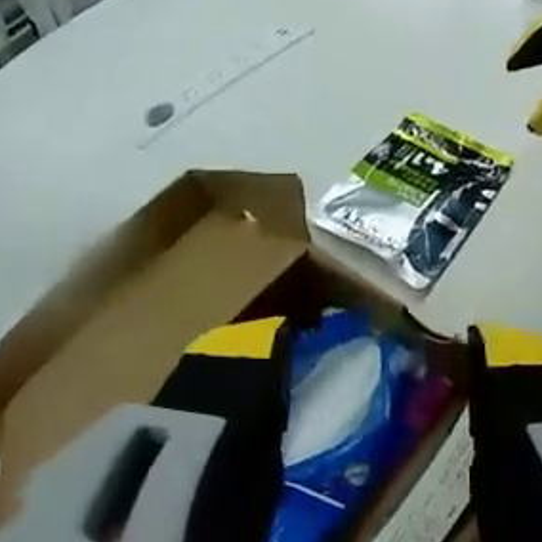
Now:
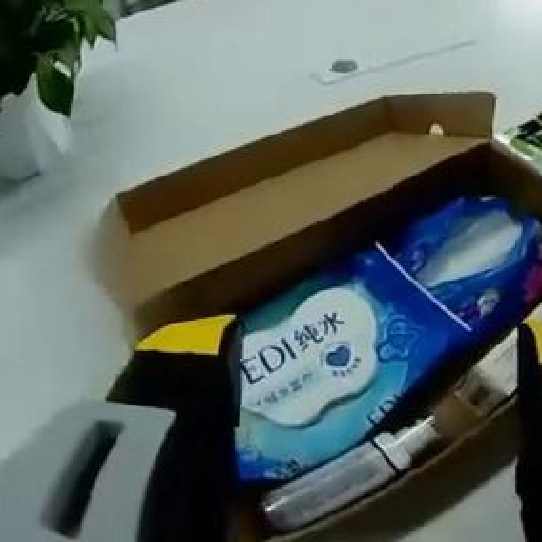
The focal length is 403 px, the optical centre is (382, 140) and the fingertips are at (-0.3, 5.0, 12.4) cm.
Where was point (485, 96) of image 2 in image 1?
[290, 178]
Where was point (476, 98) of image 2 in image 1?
[281, 181]
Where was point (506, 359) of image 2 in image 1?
out of view
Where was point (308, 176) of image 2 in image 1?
[139, 297]
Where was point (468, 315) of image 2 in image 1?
[336, 491]
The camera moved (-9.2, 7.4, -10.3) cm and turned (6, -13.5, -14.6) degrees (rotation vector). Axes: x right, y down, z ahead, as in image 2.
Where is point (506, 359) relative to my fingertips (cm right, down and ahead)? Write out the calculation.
Match in image 1: out of view, so can't triangulate
Depth ≈ 19.5 cm
Right of the camera ≈ 7.0 cm
Down from the camera ≈ 12.3 cm
From the fingertips = (right, down, depth) − fingertips = (7.0, 12.3, 19.5) − (-0.3, 5.0, 12.4) = (7.3, 7.3, 7.1) cm
If I closed now, would that point be between the fingertips? no
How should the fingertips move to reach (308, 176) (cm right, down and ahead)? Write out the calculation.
Match in image 1: (139, 297)
Lens distortion: too large to triangulate
Depth ≈ 36.4 cm
Right of the camera = (x − centre x) × depth ÷ focal length = (308 − 382) × 36.4 ÷ 403 = -6.7 cm
Down from the camera = (y − centre y) × depth ÷ focal length = (176 − 140) × 36.4 ÷ 403 = 3.3 cm
From the fingertips = (right, down, depth) − fingertips = (-6.7, 3.3, 36.4) − (-0.3, 5.0, 12.4) = (-6.4, -1.7, 24.0) cm
If I closed now, would that point be between the fingertips? no
